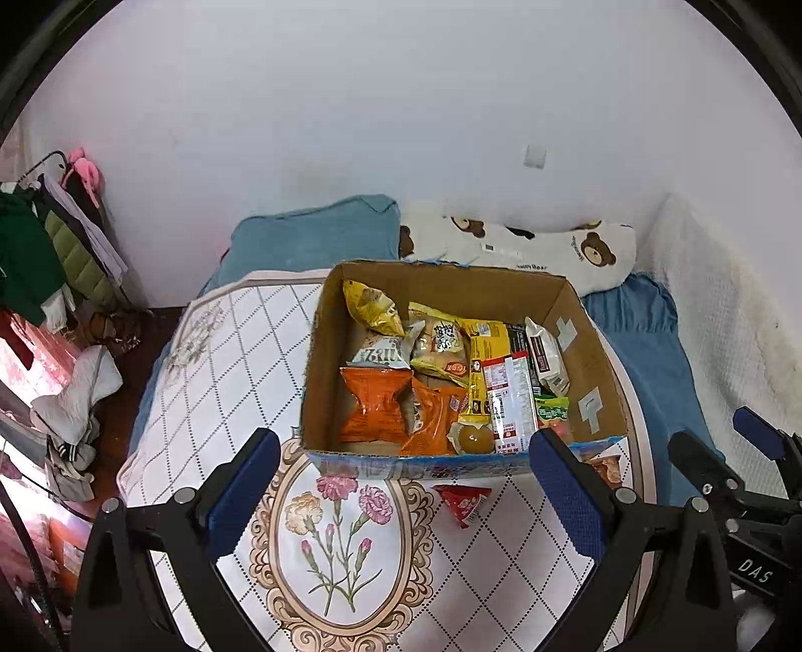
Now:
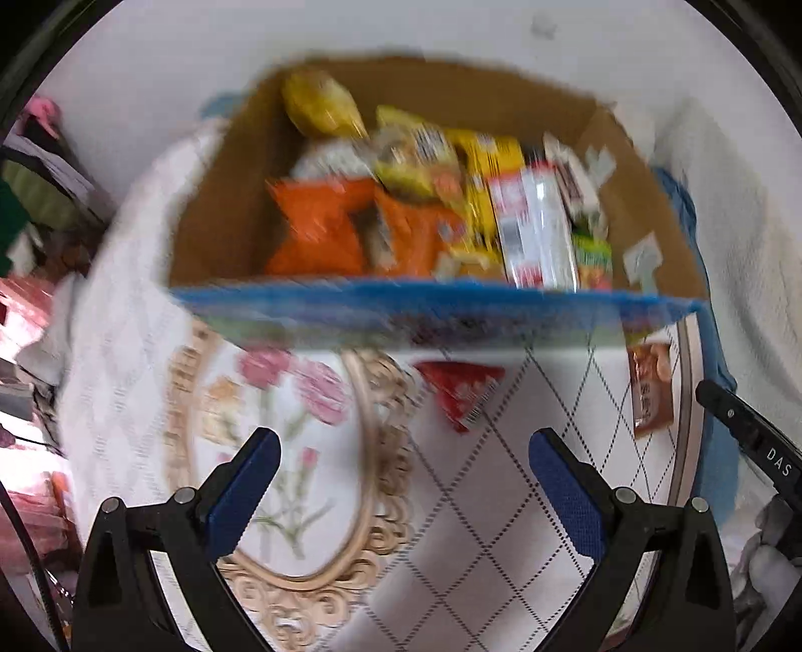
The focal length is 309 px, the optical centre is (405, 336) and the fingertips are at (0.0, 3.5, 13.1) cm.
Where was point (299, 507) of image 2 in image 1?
[355, 576]
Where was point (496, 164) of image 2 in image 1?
[489, 348]
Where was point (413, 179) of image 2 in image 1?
[434, 366]
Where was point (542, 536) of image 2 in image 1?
[522, 593]
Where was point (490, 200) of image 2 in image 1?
[484, 379]
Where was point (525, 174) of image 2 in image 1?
[507, 361]
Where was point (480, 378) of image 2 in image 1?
[476, 495]
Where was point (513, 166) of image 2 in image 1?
[500, 357]
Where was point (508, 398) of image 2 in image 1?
[494, 507]
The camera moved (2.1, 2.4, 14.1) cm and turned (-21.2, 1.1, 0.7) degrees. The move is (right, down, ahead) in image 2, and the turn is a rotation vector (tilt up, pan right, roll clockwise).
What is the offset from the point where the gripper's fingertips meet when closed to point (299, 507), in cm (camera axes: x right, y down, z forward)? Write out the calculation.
Same point in image 1: (355, 576)
Lens distortion: too large to triangulate
Depth ~ 19.0 cm
Right of the camera ~ -7.7 cm
Down from the camera ~ 12.4 cm
From the fingertips = (right, down, depth) - fingertips = (-7.7, 12.4, 19.0) - (0.0, 3.5, 13.1) = (-7.7, 8.9, 5.9) cm
Between the fingers? no
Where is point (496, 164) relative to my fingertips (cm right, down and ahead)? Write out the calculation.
Same point in image 1: (489, 348)
Lens distortion: too large to triangulate
Depth ~ 23.2 cm
Right of the camera ~ 7.9 cm
Down from the camera ~ -15.1 cm
From the fingertips = (right, down, depth) - fingertips = (7.9, -15.1, 23.2) - (0.0, 3.5, 13.1) = (7.9, -18.6, 10.1) cm
Between the fingers? no
